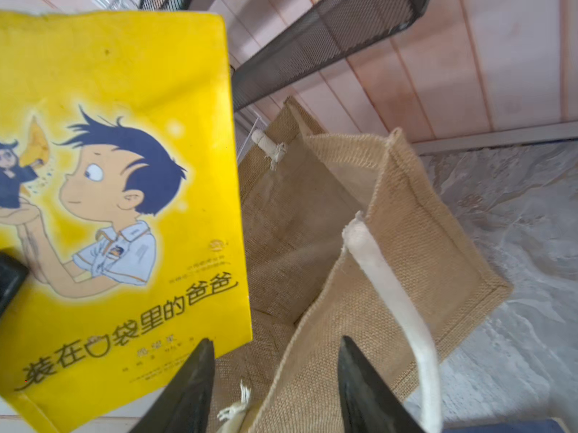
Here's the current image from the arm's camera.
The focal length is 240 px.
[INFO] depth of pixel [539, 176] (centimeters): 28.3
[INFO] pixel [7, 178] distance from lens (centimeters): 8.7
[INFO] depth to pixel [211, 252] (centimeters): 14.2
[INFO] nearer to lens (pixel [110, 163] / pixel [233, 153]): pixel [110, 163]
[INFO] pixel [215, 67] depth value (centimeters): 11.0
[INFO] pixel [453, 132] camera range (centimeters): 38.2
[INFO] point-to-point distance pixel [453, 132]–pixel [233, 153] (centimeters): 38.8
